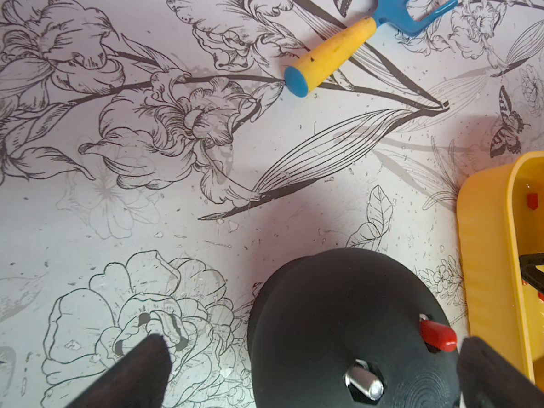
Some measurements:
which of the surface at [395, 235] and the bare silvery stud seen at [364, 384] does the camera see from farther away surface at [395, 235]
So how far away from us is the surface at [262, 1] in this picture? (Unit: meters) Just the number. 0.246
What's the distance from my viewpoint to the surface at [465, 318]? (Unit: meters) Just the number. 0.294
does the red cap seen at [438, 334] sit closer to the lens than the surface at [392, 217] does yes
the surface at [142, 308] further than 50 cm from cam no
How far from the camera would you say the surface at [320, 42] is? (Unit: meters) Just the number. 0.261
